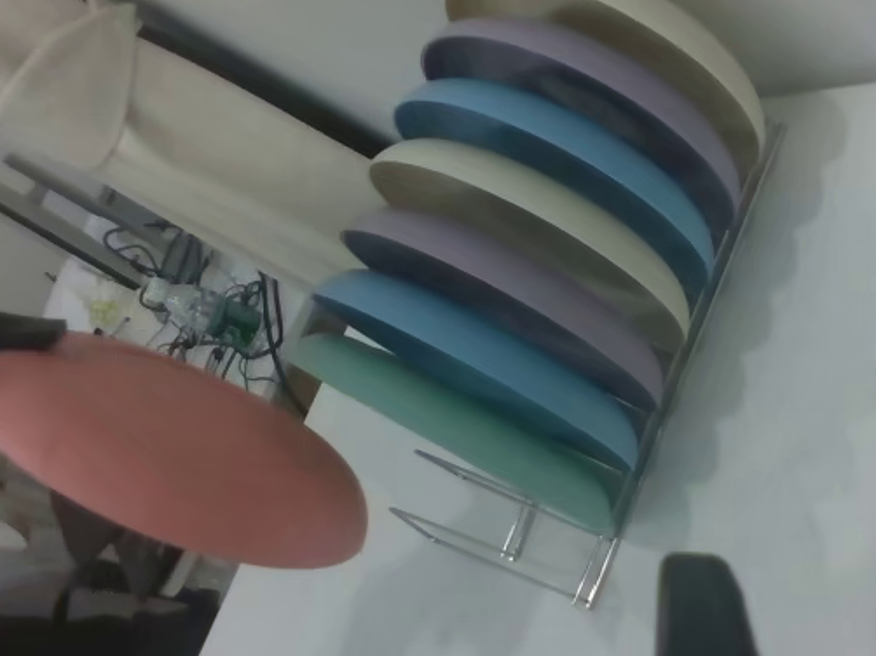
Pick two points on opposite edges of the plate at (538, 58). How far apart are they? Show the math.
Real span ≈ 16.5 cm
Opposite edges: (453, 24), (738, 189)
Apparent span = √((738 - 453)² + (189 - 24)²) = 329 px
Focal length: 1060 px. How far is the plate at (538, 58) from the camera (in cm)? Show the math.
Distance = focal length × real span / apparent span = 1060 × 16.5 / 329 = 53.2 cm
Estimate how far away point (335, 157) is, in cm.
100.3
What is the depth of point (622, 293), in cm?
51.2
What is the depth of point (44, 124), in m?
0.947
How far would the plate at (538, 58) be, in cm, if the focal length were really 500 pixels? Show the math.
Distance = focal length × real span / apparent span = 500 × 16.5 / 329 = 25.1 cm
